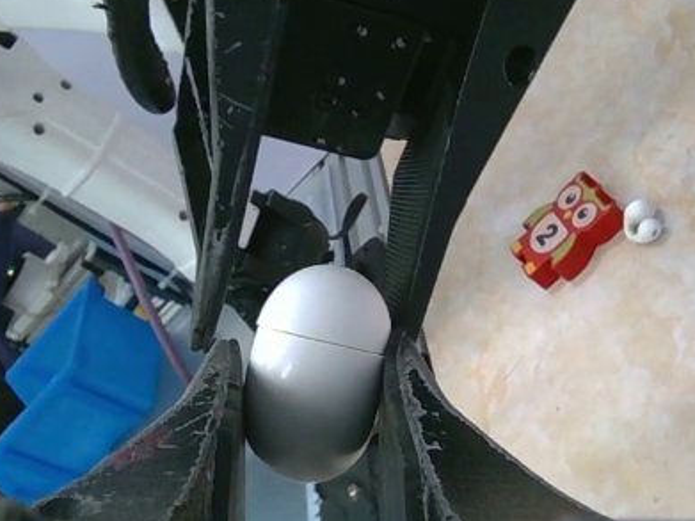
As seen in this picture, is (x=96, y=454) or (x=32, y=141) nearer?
(x=32, y=141)

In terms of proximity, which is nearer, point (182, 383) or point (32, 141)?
point (32, 141)

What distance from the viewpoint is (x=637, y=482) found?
0.38 m

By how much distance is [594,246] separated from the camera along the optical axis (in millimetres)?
477

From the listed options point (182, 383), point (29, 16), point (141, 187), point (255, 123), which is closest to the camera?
point (255, 123)

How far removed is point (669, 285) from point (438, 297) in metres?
0.19

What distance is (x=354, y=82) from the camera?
0.20m

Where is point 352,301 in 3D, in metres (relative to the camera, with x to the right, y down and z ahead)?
(0.001, 0.007, 0.137)

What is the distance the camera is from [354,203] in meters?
0.74

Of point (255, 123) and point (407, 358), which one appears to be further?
point (255, 123)

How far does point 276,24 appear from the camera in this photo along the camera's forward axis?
169 millimetres

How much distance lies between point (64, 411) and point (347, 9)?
754 mm

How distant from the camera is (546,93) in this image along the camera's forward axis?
0.61m

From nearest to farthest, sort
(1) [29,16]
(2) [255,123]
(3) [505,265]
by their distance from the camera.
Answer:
(2) [255,123] < (1) [29,16] < (3) [505,265]

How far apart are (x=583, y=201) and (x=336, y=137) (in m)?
0.31

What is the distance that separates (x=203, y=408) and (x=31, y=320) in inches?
55.90

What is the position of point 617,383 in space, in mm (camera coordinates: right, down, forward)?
(147, 66, 418)

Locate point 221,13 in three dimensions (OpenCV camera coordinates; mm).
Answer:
(-27, -53, 165)

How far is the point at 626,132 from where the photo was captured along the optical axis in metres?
0.51

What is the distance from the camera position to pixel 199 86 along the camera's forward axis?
0.20 meters

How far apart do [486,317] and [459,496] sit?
17.89 inches

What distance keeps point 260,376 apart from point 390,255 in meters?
0.07

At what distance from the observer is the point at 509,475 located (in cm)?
8.4
